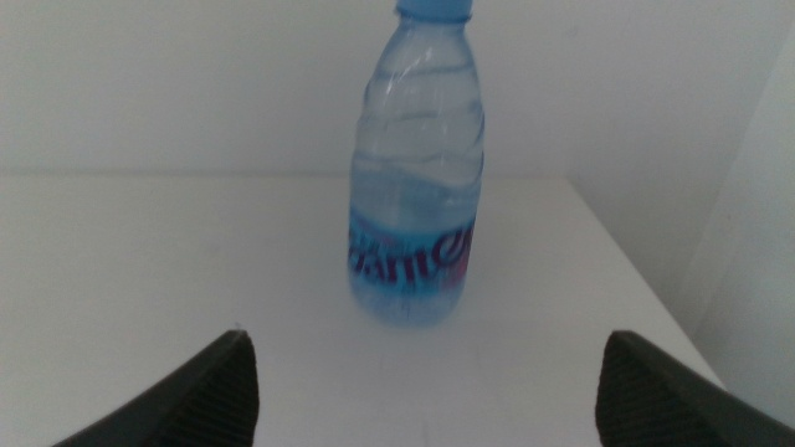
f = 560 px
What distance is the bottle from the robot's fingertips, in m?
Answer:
0.152 m.
